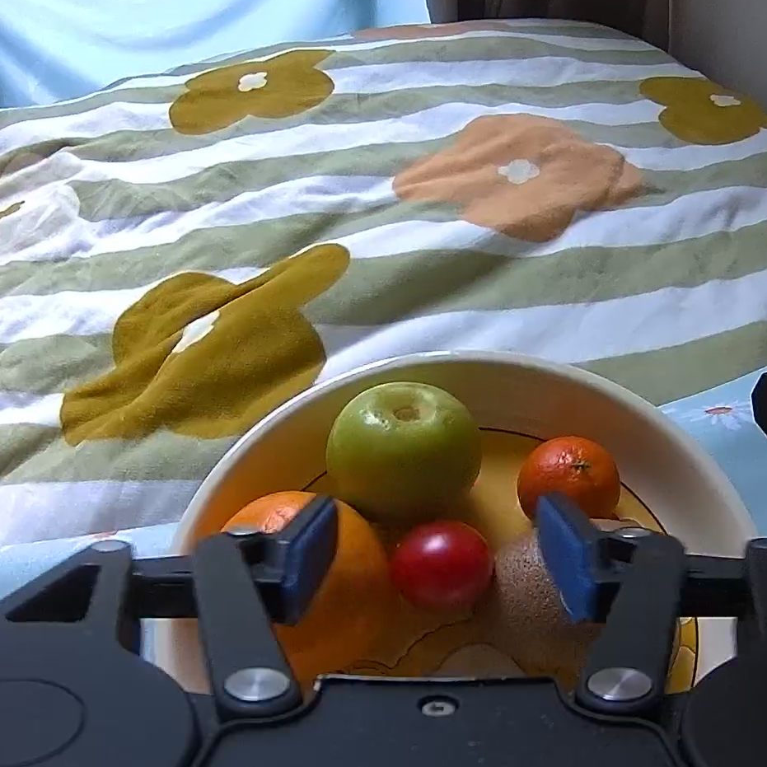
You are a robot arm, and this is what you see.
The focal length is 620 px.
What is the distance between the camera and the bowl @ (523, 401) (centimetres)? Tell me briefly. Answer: Measured from the camera, the bowl @ (523, 401) is 23.7 centimetres away.
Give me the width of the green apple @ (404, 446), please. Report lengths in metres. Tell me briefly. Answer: To grasp the green apple @ (404, 446), the gripper must open about 0.051 metres.
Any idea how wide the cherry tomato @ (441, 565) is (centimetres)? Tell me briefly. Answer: The cherry tomato @ (441, 565) measures 3.1 centimetres across.
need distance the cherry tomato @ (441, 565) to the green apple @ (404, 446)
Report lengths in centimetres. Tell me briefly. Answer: Taking depth into account, the cherry tomato @ (441, 565) and the green apple @ (404, 446) are 4.0 centimetres apart.
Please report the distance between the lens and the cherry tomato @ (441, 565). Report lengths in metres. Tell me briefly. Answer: The camera is separated from the cherry tomato @ (441, 565) by 0.175 metres.
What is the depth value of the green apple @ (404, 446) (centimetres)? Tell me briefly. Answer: Relative to the camera, the green apple @ (404, 446) sits at a depth of 19.3 centimetres.
